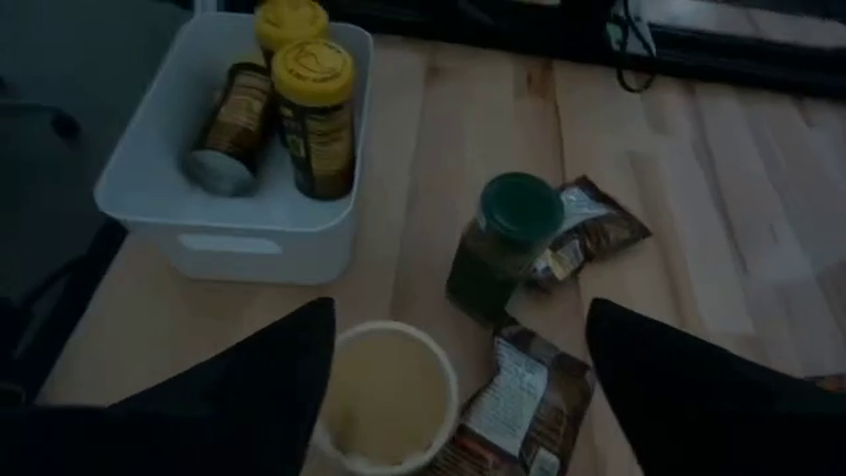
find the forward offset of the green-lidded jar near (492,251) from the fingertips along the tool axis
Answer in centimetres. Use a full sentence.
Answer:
In the pointing direction, the distance still to close between the jaws and the green-lidded jar near (492,251) is 11.9 centimetres.
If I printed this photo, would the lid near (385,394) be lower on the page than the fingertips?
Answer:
Yes.
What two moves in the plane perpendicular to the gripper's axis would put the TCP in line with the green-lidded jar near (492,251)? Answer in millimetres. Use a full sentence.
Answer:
To center the green-lidded jar near (492,251) on the tool axis, the gripper moves 25 millimetres to the right and 31 millimetres down.
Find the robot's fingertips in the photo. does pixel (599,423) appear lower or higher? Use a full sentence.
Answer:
In the photo, pixel (599,423) appears lower than the robot's fingertips.
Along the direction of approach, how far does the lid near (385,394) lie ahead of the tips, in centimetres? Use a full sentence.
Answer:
In the gripper's forward direction, the gap from the tips to the lid near (385,394) measures 3.9 centimetres.
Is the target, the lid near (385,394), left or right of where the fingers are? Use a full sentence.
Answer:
To grasp the lid near (385,394), the jaws have to slide left.
